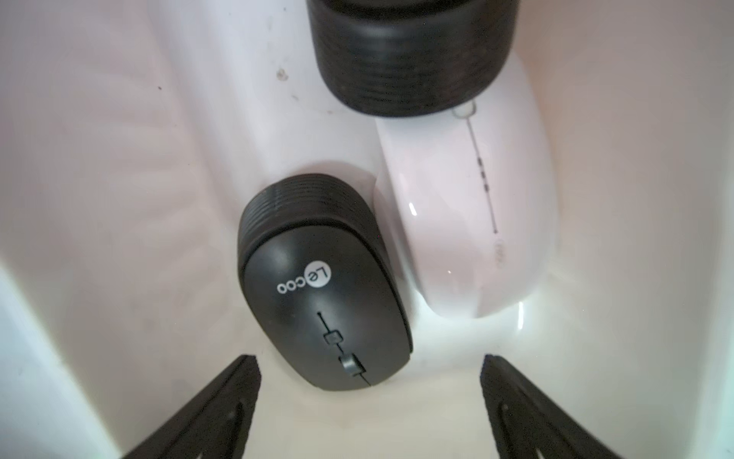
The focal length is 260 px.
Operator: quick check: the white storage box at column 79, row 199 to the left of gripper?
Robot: yes
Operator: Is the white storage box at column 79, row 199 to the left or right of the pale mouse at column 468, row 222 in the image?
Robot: left
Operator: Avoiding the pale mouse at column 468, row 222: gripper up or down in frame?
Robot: down
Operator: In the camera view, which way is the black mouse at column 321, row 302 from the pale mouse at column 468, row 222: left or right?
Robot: left
